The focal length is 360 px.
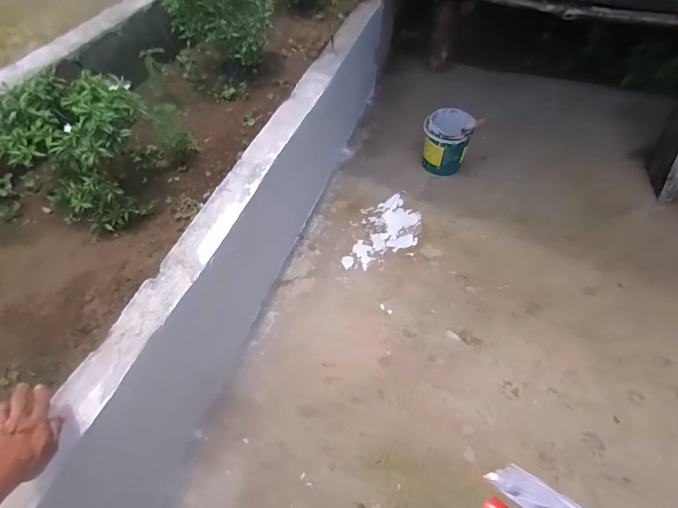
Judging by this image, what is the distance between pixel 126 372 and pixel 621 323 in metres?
1.391

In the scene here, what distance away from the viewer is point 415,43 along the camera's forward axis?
2048 millimetres

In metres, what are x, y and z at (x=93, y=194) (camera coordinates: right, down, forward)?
(-0.576, -0.139, 0.856)

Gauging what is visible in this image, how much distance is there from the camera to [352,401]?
1011 mm

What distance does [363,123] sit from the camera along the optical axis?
167.3 cm

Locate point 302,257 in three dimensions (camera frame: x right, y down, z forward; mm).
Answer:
(-127, 12, 1280)

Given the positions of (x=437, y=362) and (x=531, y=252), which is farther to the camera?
(x=531, y=252)

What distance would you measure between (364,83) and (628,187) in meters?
1.268

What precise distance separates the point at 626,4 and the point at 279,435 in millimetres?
2043

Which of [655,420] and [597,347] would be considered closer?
[655,420]

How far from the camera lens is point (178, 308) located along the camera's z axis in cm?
75.4

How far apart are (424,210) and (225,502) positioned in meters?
1.119

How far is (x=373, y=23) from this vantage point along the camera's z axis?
157.2 cm

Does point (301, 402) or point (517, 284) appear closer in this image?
point (301, 402)

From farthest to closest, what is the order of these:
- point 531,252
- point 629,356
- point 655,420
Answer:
point 531,252 → point 629,356 → point 655,420

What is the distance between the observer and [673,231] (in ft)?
4.795

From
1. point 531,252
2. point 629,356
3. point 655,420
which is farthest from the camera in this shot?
point 531,252

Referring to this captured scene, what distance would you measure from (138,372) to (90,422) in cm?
10.7

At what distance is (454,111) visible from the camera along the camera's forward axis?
1473mm

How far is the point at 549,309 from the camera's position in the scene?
1180mm

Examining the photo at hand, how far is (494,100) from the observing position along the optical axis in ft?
5.665

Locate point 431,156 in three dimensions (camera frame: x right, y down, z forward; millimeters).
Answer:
(378, -401, 1495)

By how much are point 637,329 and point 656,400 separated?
0.828 ft
